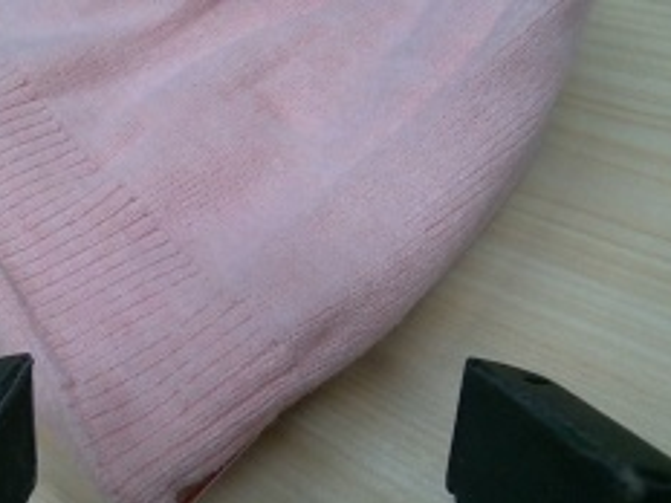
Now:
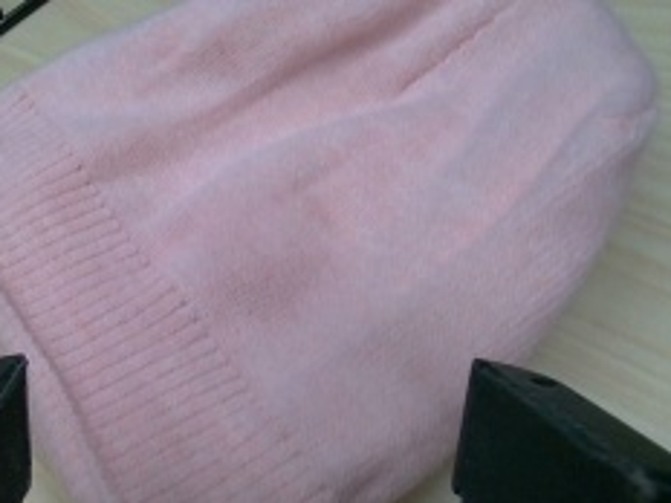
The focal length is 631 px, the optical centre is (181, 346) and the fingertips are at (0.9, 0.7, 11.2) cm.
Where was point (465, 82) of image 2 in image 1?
out of view
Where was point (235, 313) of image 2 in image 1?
[186, 206]
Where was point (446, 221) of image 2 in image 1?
[395, 96]
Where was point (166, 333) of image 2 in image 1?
[116, 229]
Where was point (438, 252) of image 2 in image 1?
[387, 126]
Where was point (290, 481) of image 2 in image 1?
[242, 341]
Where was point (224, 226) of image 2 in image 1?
[172, 126]
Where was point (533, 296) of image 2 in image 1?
[483, 147]
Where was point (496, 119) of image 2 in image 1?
[440, 2]
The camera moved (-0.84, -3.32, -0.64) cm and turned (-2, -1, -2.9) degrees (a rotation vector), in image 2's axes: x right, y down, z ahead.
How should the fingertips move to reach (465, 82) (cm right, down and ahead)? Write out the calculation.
Match in image 1: out of view, so can't triangulate
Depth by eye ≈ 18.0 cm
Right of the camera = (x - centre x) · depth / focal length = (465 - 181) · 18.0 / 631 = 8.1 cm
Down from the camera = (y - centre y) · depth / focal length = (82 - 346) · 18.0 / 631 = -7.5 cm
From the fingertips = (right, down, depth) - fingertips = (8.1, -7.5, 18.0) - (0.9, 0.7, 11.2) = (7.2, -8.2, 6.8) cm
Between the fingers? no
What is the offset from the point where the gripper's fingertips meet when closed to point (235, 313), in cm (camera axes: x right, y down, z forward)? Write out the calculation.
Match in image 1: (186, 206)
Lens distortion: small
With the camera's turn undone = (186, 206) rotated by (2, 1, 2.9) degrees = (205, 183)
Disparity in y = 183 - 313 = -130 px
Pixels from centre = 183 - 346 = -163 px
Depth = (focal length · move down - pixels from centre · move ahead) / disparity = (631 · (-3.32) - (-163) · (-0.64)) / (-130) = (-2094.92 - 104.32) / (-130) = -2199.24 / (-130) = 16.9 cm
Right of the camera = (x - centre x) · depth / focal length = (235 - 181) · 16.9 / 631 = 1.4 cm
Down from the camera = (y - centre y) · depth / focal length = (313 - 346) · 16.9 / 631 = -0.9 cm
From the fingertips = (right, down, depth) - fingertips = (1.4, -0.9, 16.9) - (0.9, 0.7, 11.2) = (0.5, -1.6, 5.7) cm
Between the fingers? no
